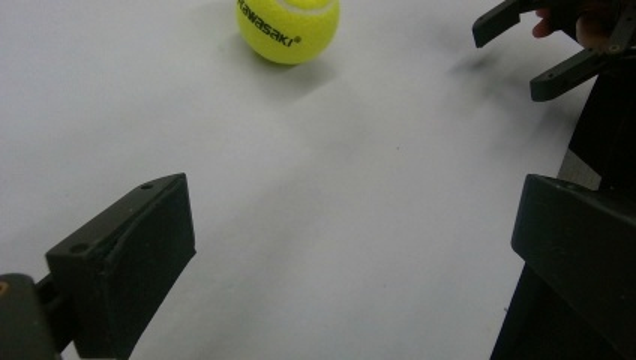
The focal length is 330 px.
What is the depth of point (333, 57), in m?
0.26
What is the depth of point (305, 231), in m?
0.18
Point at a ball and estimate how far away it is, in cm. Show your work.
Location: (290, 27)
Opposite edges: (242, 33), (335, 33)
Span in pixels = 335 - 242 = 93 px
True span ~ 5.7 cm
Distance = focal length * true span / span in pixels = 330 * 5.7 / 93 = 20.2 cm
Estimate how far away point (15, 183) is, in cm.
14.5
